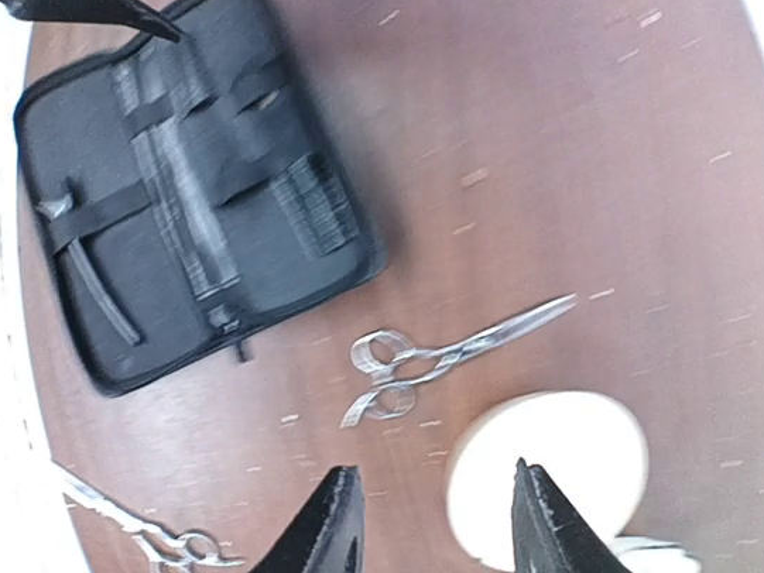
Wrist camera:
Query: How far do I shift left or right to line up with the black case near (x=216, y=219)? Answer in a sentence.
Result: That's 13.1 centimetres left.
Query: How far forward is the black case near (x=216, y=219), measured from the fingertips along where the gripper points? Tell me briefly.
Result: About 18.8 centimetres.
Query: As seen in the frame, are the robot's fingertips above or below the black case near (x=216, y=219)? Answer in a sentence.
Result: The robot's fingertips appear below the black case near (x=216, y=219) in the frame.
